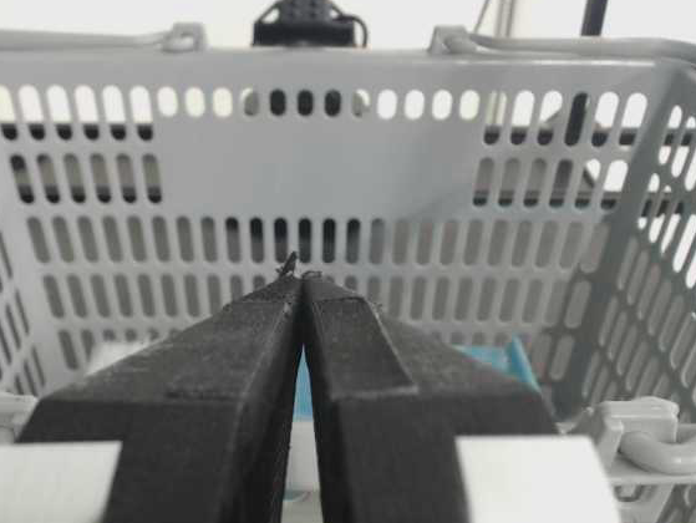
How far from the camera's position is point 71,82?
1.520 feet

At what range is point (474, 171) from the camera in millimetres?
512

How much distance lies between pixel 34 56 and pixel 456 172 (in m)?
0.266

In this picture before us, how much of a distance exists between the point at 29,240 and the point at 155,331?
10.7 cm

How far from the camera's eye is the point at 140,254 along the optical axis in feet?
1.785

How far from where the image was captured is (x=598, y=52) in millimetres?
475

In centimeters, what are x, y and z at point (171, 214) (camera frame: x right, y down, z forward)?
(-11.6, -3.1, 51.6)

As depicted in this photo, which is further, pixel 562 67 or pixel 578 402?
pixel 578 402

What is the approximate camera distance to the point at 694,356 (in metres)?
0.442

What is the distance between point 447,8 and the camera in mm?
1120

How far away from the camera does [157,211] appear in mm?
513

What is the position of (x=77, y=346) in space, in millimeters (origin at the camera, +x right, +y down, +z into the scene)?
(-191, 60, 553)

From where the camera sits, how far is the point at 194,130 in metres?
0.488

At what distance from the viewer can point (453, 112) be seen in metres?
0.489

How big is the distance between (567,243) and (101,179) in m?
0.319

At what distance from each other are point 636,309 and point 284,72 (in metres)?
0.266

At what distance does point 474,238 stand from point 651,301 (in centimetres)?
12.2

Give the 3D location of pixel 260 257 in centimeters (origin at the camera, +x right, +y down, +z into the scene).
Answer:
(-6.0, -0.3, 54.3)

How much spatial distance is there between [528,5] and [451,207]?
731 millimetres

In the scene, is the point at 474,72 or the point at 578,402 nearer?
the point at 474,72
